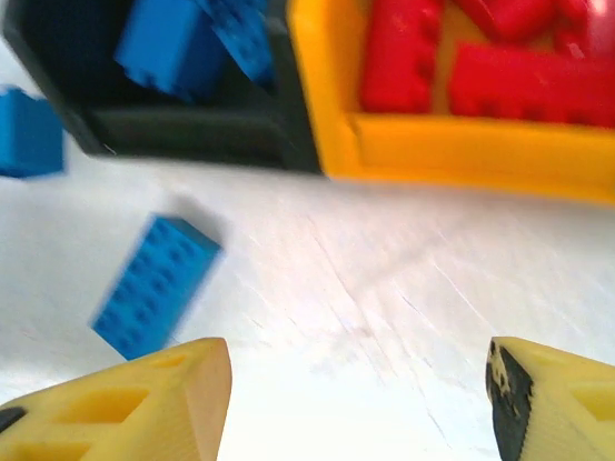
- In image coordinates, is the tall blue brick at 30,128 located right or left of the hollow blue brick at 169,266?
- Left
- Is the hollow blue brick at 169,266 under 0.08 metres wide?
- Yes
